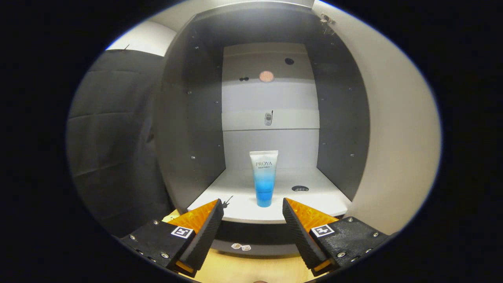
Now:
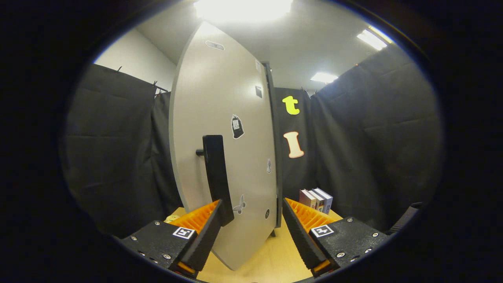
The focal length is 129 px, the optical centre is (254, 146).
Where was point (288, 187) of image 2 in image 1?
hidden
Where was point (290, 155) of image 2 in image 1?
hidden
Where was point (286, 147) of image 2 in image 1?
hidden
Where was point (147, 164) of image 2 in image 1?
[151, 146]
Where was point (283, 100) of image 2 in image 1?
hidden
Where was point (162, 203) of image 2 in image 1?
[167, 193]
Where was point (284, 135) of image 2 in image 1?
hidden
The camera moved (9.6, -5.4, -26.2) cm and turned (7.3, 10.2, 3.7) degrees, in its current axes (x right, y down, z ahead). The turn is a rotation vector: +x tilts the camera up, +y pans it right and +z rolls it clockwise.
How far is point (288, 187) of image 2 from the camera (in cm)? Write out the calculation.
Match in image 1: hidden, so can't triangulate
Estimated depth ≈ 121.3 cm
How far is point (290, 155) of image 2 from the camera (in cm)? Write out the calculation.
Match in image 1: hidden, so can't triangulate
Estimated depth ≈ 126.7 cm
